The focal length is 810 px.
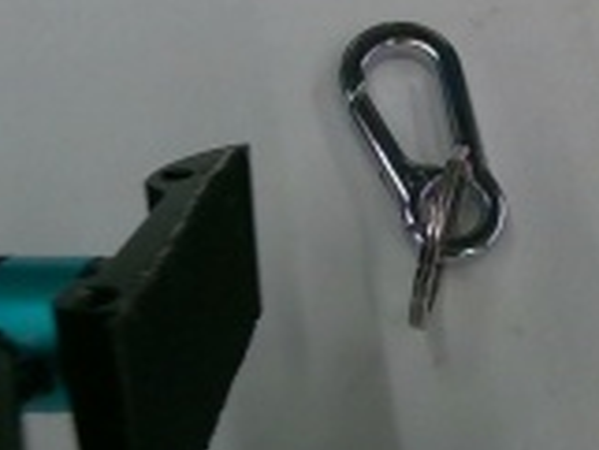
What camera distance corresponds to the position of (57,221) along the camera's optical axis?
0.508 ft

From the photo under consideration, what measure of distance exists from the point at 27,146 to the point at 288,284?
0.056 m

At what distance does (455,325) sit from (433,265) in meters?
0.011

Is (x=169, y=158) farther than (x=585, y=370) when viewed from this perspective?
Yes

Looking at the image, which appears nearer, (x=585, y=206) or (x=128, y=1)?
(x=585, y=206)

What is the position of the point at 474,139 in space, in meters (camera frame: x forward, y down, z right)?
(0.148, -0.016, 0.033)

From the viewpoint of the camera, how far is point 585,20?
0.513ft

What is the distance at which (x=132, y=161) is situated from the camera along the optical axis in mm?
157

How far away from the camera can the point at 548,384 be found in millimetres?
135

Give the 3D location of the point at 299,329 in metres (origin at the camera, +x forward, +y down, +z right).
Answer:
(0.143, 0.018, 0.001)

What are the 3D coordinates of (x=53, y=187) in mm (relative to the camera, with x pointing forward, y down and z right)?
(157, -7, -44)

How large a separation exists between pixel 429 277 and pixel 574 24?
0.062 meters

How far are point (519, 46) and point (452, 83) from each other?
0.057 ft

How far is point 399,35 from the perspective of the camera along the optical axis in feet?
0.513

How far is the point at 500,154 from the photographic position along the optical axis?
0.489 ft

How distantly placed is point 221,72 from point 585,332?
85mm

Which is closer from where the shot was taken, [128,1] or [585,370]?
[585,370]

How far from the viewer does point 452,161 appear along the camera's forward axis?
147 mm

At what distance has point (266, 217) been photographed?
0.151 m

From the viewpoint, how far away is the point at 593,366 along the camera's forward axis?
135mm

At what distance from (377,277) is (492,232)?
2.2 cm
